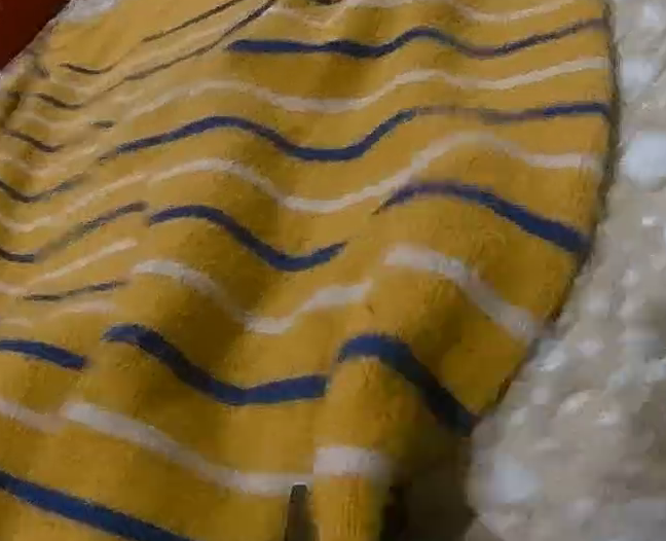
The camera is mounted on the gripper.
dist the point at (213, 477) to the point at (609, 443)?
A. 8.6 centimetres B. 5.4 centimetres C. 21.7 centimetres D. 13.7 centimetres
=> A. 8.6 centimetres
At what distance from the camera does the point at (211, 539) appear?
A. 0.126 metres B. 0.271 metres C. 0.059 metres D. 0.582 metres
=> A. 0.126 metres
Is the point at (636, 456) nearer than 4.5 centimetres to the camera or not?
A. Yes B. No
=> B. No
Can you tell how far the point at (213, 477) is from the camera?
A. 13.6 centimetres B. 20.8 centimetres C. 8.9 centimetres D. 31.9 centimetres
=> A. 13.6 centimetres
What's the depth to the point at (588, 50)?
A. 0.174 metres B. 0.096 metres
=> A. 0.174 metres
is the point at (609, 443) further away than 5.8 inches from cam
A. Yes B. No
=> B. No
